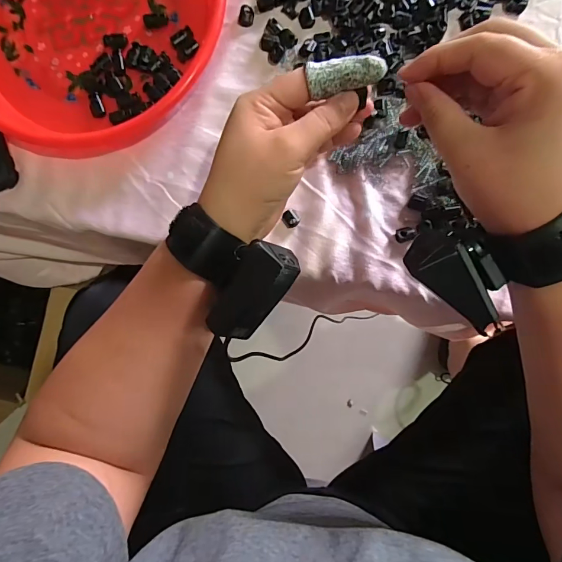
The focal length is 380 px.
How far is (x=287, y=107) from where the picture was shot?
24.6 centimetres

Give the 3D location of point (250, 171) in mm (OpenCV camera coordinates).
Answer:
(-19, -67, 235)

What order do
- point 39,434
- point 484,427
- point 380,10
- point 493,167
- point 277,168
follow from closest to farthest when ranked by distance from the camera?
1. point 493,167
2. point 277,168
3. point 39,434
4. point 380,10
5. point 484,427

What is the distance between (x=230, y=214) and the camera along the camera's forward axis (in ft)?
0.792

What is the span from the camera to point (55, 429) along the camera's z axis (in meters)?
0.255

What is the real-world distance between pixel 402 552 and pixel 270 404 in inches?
22.51

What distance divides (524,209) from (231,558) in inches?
9.83

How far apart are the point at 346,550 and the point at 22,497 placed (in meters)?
0.200

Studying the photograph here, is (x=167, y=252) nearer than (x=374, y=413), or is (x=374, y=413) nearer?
(x=167, y=252)

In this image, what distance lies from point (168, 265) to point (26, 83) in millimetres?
256

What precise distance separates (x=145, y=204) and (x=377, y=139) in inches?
8.38

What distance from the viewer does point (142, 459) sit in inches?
11.18

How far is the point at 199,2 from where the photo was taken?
13.64 inches

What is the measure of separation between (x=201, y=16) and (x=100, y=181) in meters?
0.174

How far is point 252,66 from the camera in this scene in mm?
342

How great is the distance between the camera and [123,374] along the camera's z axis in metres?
0.250

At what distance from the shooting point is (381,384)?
0.806 m

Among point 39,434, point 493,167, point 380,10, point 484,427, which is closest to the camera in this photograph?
point 493,167

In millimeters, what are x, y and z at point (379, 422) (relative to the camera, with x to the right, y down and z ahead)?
(207, 298, 807)

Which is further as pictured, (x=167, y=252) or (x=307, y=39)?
(x=307, y=39)

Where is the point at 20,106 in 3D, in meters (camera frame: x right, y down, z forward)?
(-0.239, -0.160, 0.351)

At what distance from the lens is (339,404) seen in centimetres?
81.0

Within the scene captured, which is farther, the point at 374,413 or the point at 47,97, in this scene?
the point at 374,413
